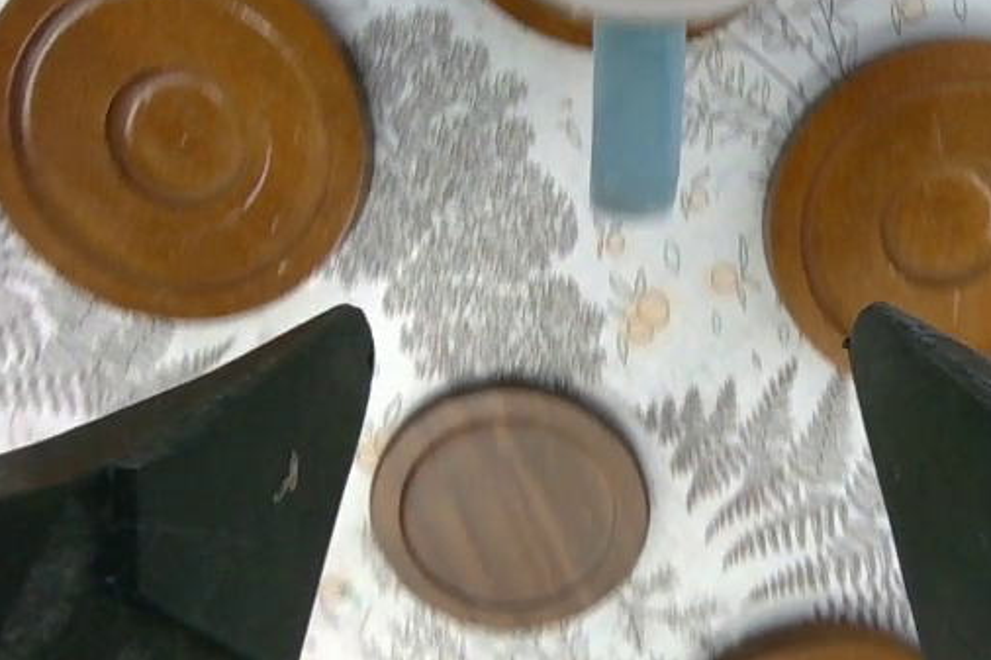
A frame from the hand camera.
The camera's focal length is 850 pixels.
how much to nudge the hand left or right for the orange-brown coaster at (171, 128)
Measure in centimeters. 12.7 left
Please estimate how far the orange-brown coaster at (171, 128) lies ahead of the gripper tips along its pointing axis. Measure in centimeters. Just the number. 9.3
